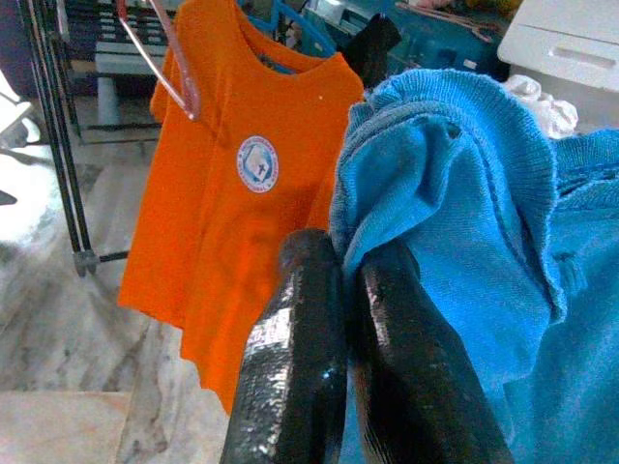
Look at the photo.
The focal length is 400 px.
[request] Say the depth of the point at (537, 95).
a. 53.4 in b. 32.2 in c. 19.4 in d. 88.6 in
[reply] b
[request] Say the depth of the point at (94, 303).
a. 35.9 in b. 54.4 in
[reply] a
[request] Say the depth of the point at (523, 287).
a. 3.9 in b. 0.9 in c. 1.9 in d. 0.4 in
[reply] a
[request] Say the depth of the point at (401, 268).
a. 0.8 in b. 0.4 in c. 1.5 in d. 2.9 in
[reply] d
